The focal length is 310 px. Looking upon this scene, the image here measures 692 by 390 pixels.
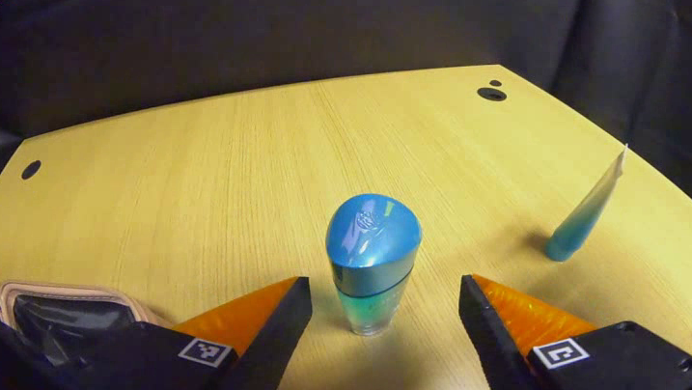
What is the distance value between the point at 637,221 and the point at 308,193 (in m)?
0.410

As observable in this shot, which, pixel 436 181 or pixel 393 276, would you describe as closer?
pixel 393 276

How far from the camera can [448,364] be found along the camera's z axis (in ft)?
0.641

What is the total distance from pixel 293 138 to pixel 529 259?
0.324 metres

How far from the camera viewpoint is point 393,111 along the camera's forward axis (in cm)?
45.3

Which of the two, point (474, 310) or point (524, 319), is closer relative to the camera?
point (524, 319)

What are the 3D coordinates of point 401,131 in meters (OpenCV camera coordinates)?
(0.076, -0.098, 0.415)

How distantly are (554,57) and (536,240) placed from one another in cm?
67.1

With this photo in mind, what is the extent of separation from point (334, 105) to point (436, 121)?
159mm

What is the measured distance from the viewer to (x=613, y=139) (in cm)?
39.5

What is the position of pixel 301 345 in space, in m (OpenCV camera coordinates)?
(-0.039, 0.133, 0.215)

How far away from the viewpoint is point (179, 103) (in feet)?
1.569

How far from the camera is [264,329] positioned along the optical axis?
0.105 metres

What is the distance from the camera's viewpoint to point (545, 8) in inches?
18.53

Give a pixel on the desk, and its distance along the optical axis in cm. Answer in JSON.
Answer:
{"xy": [234, 177], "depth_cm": 35.2}

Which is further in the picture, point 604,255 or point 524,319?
point 604,255

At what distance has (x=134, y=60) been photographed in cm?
36.8

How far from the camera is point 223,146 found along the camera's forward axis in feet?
1.292

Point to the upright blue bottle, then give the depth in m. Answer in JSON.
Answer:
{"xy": [373, 262], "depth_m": 0.106}
